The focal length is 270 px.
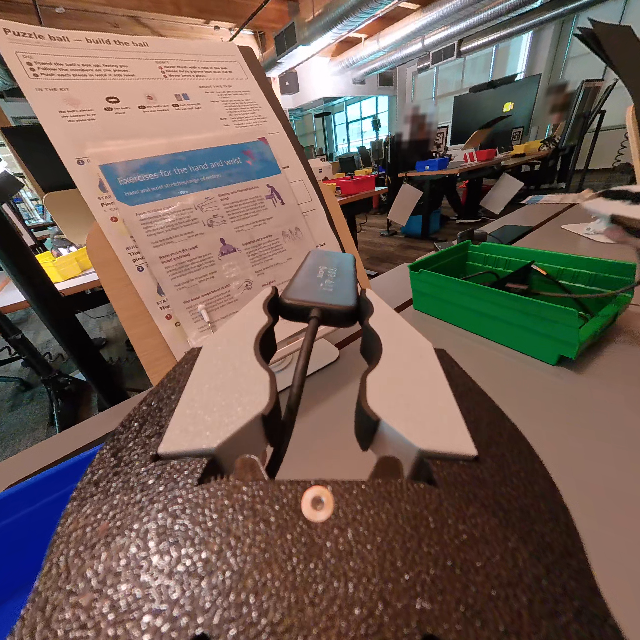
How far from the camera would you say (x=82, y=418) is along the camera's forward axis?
1.505m

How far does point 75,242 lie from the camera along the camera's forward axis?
1.221 meters

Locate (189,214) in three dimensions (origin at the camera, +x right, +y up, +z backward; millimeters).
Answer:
(-161, 130, -331)

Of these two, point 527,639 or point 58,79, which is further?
point 58,79

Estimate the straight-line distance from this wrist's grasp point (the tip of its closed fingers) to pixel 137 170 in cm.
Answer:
30.9

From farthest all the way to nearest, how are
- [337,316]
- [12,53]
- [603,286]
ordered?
1. [603,286]
2. [12,53]
3. [337,316]

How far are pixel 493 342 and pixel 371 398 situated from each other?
0.489 meters

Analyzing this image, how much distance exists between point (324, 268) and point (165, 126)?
338 mm

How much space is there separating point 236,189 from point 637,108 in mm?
982

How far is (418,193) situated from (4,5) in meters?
5.841

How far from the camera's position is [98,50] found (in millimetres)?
320

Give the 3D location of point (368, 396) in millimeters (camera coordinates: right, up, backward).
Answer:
(14, -22, -76)

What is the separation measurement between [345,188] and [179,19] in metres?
4.778

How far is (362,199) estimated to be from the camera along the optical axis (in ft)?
7.093

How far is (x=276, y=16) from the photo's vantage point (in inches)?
182.42

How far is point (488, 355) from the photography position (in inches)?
17.38

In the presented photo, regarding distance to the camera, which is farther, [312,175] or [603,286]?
[603,286]

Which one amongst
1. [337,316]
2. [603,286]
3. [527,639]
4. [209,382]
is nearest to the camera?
[527,639]

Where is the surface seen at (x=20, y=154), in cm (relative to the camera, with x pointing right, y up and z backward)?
(-107.8, 59.5, -96.5)

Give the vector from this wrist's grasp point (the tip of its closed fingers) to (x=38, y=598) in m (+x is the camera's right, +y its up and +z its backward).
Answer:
(-0.045, -0.058, 0.110)

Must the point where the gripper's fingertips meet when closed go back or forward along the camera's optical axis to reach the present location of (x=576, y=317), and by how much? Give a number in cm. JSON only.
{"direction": "forward", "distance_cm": 19.6}

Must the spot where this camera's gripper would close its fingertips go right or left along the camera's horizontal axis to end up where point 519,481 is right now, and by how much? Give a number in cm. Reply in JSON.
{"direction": "right", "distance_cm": 4.3}

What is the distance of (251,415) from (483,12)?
722.8 centimetres

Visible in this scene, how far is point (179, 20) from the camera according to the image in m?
4.158

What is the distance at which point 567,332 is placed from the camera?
1.200ft

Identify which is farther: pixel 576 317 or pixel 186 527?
pixel 576 317

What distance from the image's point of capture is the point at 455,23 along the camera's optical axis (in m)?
4.787
